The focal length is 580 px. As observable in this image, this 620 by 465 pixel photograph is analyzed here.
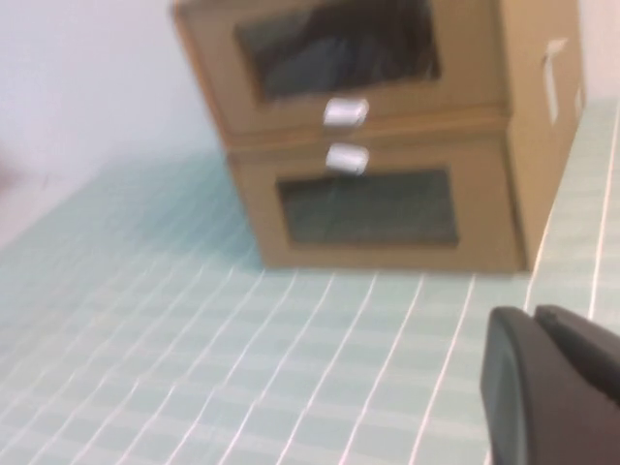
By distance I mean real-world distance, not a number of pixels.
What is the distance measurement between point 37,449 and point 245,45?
402 millimetres

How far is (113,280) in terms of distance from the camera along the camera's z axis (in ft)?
2.539

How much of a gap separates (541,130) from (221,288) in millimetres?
368

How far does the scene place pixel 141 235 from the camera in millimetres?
870

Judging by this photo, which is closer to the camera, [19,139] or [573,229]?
[573,229]

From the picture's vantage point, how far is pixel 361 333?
517 mm

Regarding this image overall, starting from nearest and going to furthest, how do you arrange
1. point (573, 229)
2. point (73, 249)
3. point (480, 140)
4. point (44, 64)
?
point (480, 140), point (573, 229), point (73, 249), point (44, 64)

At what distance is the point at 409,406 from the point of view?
1.417 feet

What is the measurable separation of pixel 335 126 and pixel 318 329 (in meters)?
0.186

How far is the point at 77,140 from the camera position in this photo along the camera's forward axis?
1.149 meters

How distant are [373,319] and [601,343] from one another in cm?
44.5

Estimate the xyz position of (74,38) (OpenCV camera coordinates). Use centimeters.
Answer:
(-38.9, -34.3, 100.7)

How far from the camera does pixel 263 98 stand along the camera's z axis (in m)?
0.531

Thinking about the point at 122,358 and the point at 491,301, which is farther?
the point at 122,358

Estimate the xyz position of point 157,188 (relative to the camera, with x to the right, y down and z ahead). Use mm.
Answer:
(-256, -90, 1036)

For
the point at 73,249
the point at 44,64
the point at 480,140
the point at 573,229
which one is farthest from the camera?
the point at 44,64

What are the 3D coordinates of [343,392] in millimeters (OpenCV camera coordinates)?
(32, 121, 462)

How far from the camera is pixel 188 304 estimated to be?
657mm

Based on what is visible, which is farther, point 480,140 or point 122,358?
point 122,358

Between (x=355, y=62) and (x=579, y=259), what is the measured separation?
25.7 cm

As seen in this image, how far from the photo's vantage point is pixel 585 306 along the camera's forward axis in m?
0.460

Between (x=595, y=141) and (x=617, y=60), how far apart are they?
0.099 metres

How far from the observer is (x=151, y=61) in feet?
3.210
